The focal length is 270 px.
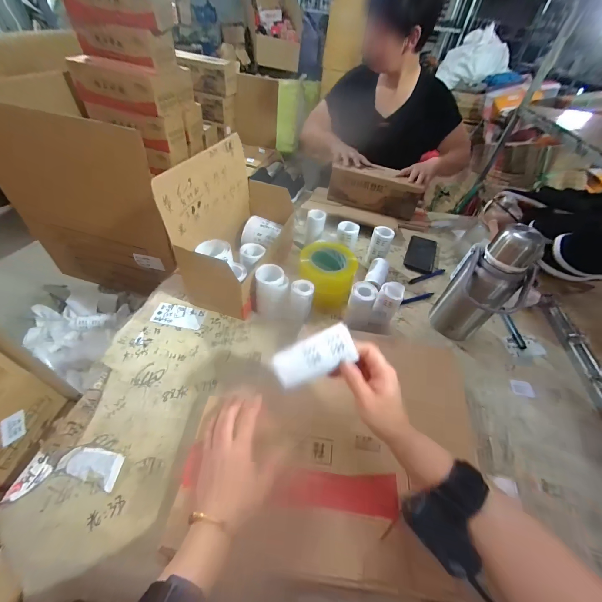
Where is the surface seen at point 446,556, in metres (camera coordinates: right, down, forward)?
(0.136, 0.239, 0.251)

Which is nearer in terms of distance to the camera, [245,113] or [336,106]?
[336,106]

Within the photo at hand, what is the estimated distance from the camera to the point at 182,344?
0.51 metres

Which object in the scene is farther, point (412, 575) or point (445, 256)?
point (445, 256)

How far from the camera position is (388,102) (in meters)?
1.01

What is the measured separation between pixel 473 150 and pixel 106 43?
1.94 metres

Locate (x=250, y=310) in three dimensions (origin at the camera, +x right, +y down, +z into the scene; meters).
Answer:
(-0.104, 0.019, 0.557)

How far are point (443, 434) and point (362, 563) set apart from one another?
20.6cm

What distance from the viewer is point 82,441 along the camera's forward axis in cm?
38.2

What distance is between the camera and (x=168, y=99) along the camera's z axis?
998mm

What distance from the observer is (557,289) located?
74.2 cm

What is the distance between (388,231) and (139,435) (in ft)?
2.14

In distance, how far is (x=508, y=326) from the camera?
62.6 cm

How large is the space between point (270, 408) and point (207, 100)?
1.49 m

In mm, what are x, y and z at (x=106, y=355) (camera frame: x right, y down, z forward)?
(-339, 95, 469)

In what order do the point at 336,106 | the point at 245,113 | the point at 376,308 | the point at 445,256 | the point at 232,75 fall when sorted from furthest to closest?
the point at 245,113 > the point at 232,75 > the point at 336,106 > the point at 445,256 > the point at 376,308

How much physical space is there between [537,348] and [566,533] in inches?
13.52

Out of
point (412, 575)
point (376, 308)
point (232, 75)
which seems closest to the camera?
point (412, 575)

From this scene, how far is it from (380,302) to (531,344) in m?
0.38

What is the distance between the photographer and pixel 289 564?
1.039 ft

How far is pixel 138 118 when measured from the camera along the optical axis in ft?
3.16

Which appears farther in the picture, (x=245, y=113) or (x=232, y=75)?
(x=245, y=113)

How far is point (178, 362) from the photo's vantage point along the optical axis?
1.592ft
